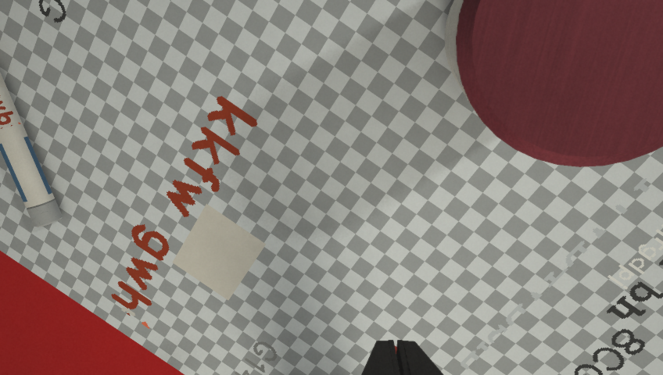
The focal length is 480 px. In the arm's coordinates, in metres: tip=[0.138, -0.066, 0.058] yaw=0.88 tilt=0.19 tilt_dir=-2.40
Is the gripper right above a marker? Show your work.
Marker: at (25, 164)
Spot straight below the gripper: (409, 208)
Gap right in the image ≈ -0.230 m
Gap up in the image ≈ 0.014 m
Image right, in the arm's axes = (cos(yaw), sin(yaw)) = (cos(0.88), sin(0.88)) = (0.637, 0.771)
Image up, in the arm's axes = (-sin(yaw), cos(yaw)) = (-0.771, 0.637)
Move = gap right · image right + gap up · image up = -0.230 · (0.637, 0.771) + 0.014 · (-0.771, 0.637) = (-0.157, -0.168) m
Goal = tip + move = (0.138, -0.066) + (-0.157, -0.168) = (-0.019, -0.234) m
Length of the move = √((-0.157)² + (-0.168)²) = 0.230 m
Lined up (within 0.02 m)? 0.230 ≥ 0.02, so no
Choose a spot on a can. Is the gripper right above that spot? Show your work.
Can: at (563, 75)
Spot straight below the gripper: (409, 208)
Gap right in the image ≈ 0.040 m
Gap up in the image ≈ 0.081 m
Image right, in the arm's axes = (cos(yaw), sin(yaw)) = (cos(0.88), sin(0.88)) = (0.637, 0.771)
Image up, in the arm's axes = (-sin(yaw), cos(yaw)) = (-0.771, 0.637)
Move = gap right · image right + gap up · image up = 0.040 · (0.637, 0.771) + 0.081 · (-0.771, 0.637) = (-0.037, 0.082) m
Goal = tip + move = (0.138, -0.066) + (-0.037, 0.082) = (0.101, 0.016) m
Length of the move = √((-0.037)² + 0.082²) = 0.090 m
Lined up (within 0.02 m)? 0.090 ≥ 0.02, so no
